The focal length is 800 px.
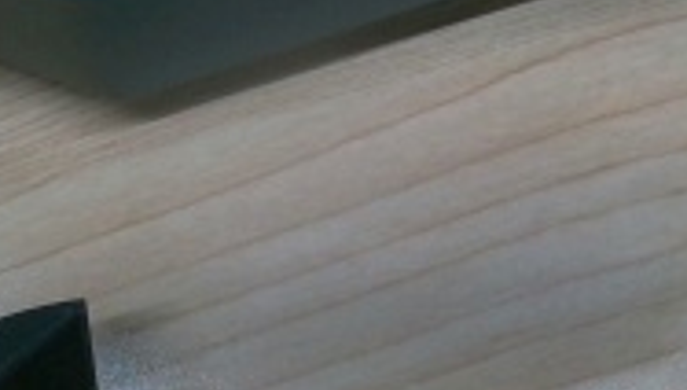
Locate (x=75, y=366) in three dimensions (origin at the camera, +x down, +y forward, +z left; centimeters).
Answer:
(2.0, 9.3, 3.1)

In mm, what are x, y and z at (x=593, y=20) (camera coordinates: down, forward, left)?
(-37, 172, -53)

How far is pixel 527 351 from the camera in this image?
130 mm

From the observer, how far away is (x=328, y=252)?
14.3 centimetres

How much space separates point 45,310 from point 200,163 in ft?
0.21

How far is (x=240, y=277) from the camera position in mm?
141

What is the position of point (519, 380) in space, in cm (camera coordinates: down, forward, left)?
(3.0, 12.7, -2.9)

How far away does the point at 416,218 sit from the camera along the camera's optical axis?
146mm

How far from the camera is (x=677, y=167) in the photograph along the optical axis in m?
0.15

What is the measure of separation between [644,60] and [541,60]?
0.070 ft

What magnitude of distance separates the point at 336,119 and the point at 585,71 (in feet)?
0.17

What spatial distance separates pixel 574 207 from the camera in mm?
146

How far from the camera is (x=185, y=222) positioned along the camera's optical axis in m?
0.15

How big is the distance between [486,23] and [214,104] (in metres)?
0.06

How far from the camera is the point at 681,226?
0.14 m

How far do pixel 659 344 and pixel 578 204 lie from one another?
3.0 cm

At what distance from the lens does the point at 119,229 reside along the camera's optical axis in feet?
0.49
